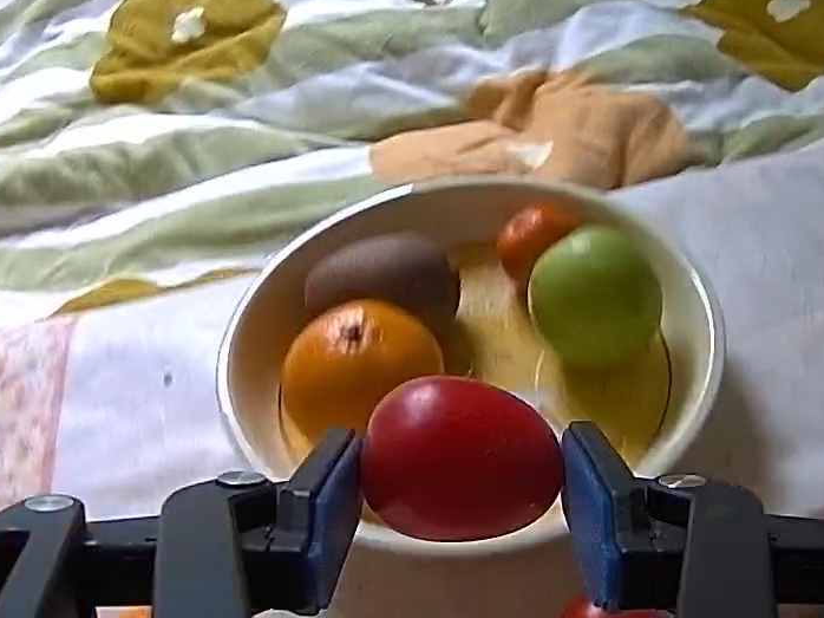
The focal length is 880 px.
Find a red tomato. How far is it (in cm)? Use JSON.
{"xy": [462, 459], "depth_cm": 13.7}
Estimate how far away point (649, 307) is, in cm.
33.5
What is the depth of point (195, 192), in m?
0.80
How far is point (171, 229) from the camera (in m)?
0.76
